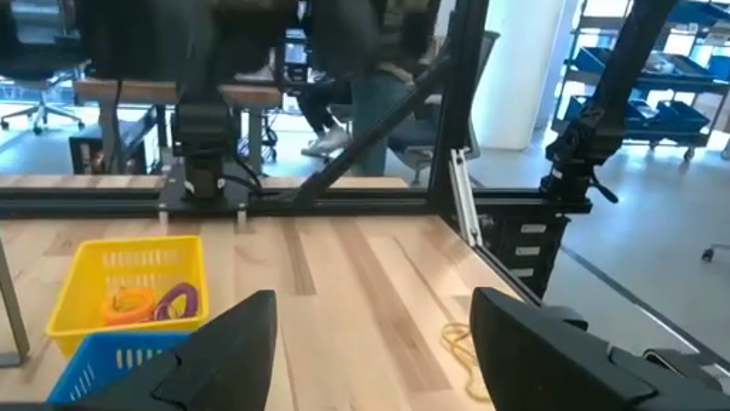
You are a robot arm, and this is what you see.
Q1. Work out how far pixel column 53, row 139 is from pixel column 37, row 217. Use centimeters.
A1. 383.0 centimeters.

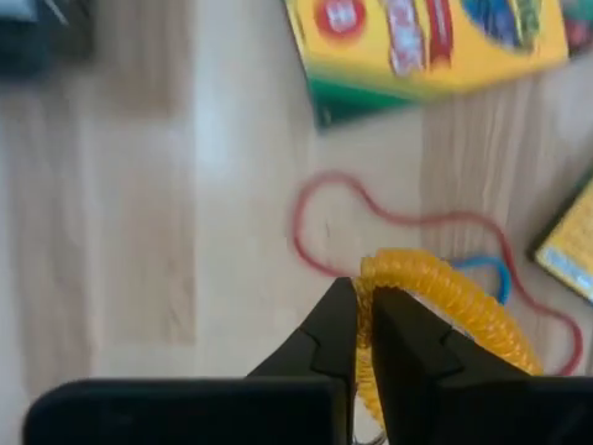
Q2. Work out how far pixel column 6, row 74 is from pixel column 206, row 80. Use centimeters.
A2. 6.7 centimeters.

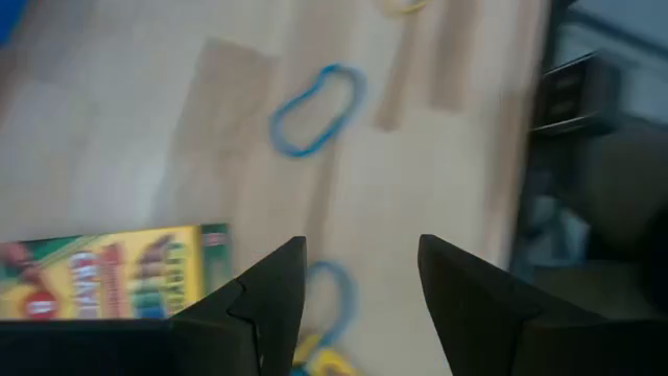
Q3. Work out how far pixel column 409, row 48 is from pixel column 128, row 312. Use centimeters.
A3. 24.0 centimeters.

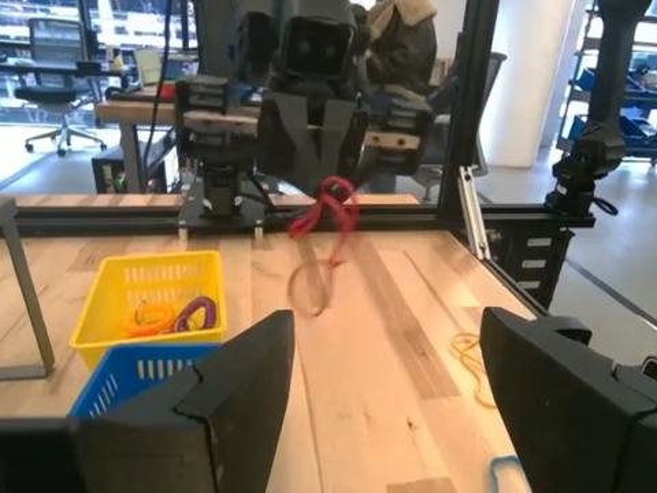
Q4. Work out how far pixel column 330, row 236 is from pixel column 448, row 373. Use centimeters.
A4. 33.2 centimeters.

